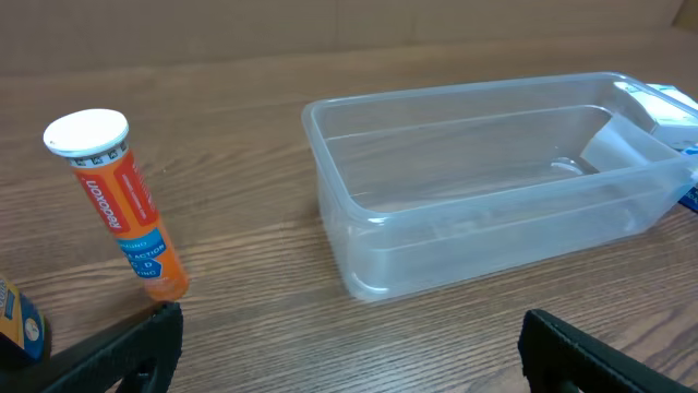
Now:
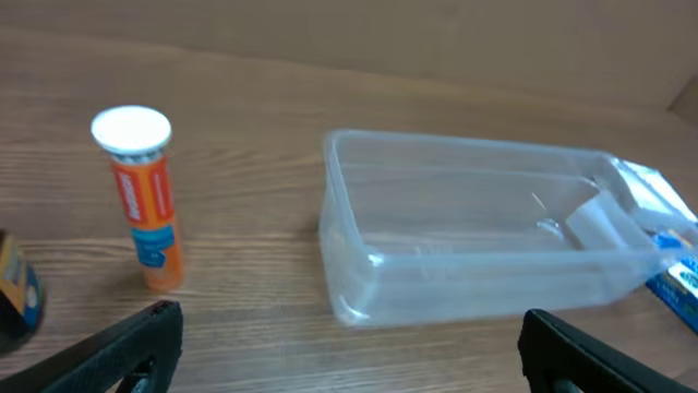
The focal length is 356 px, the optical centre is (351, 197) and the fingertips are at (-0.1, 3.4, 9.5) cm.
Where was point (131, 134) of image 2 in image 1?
[86, 135]
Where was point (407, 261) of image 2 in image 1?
[412, 217]
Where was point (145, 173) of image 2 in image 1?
[110, 174]
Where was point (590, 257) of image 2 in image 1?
[609, 178]
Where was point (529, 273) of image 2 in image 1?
[548, 209]
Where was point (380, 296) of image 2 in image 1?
[393, 264]
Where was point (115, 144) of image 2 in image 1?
[69, 148]
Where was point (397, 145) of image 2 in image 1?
[381, 106]
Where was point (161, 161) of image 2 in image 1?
[124, 158]
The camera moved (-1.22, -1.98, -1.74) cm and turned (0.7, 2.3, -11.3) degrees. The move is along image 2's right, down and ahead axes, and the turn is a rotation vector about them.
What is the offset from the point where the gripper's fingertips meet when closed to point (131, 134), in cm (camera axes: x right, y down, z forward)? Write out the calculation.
Match in image 1: (86, 135)
Lens distortion: small
Corrected for the turn = (86, 135) rotated by (-0.7, -2.3, 11.3) degrees = (82, 84)
Disparity in y = 84 - 134 = -50 px
Pixels from centre = 84 - 197 = -113 px
Depth = (focal length × move down - pixels from centre × move ahead) / disparity = (356 × (-1.98) - (-113) × (-1.74)) / (-50) = (-704.88 - 196.62) / (-50) = -901.5 / (-50) = 18.0 cm
Right of the camera = (x - centre x) × depth / focal length = (131 - 351) × 18.0 / 356 = -11.1 cm
Down from the camera = (y - centre y) × depth / focal length = (134 - 197) × 18.0 / 356 = -3.2 cm
From the fingertips = (right, down, depth) - fingertips = (-11.1, -3.2, 18.0) - (-0.1, 3.4, 9.5) = (-11.0, -6.6, 8.5) cm
Is that point where the fingertips would close? no
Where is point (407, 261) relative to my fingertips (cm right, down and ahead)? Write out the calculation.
Match in image 1: (412, 217)
Lens distortion: small
Corrected for the turn = (412, 217) rotated by (-0.7, -2.3, 11.3) degrees = (392, 231)
Disparity in y = 231 - 261 = -30 px
Pixels from centre = 231 - 197 = 34 px
Depth = (focal length × move down - pixels from centre × move ahead) / disparity = (356 × (-1.98) - 34 × (-1.74)) / (-30) = (-704.88 - (-59.16)) / (-30) = -645.72 / (-30) = 21.5 cm
Right of the camera = (x - centre x) × depth / focal length = (407 - 351) × 21.5 / 356 = 3.4 cm
Down from the camera = (y - centre y) × depth / focal length = (261 - 197) × 21.5 / 356 = 3.9 cm
From the fingertips = (right, down, depth) - fingertips = (3.4, 3.9, 21.5) - (-0.1, 3.4, 9.5) = (3.5, 0.5, 12.0) cm
Is that point where the fingertips would close? no
